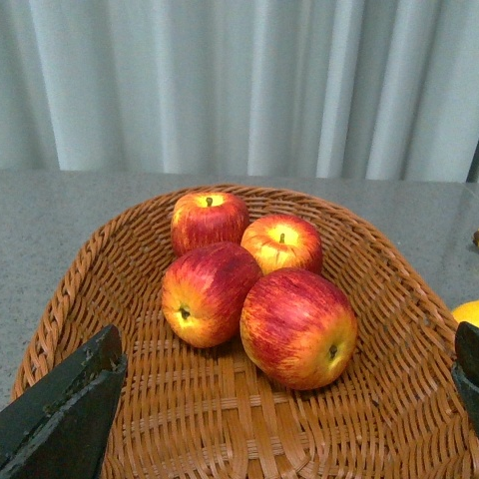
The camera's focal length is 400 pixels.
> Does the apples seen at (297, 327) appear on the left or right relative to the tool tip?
Right
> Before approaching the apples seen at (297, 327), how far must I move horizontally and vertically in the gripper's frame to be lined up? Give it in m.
Right: 0.021 m, down: 0.082 m
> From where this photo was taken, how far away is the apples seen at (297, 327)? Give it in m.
Approx. 0.223 m
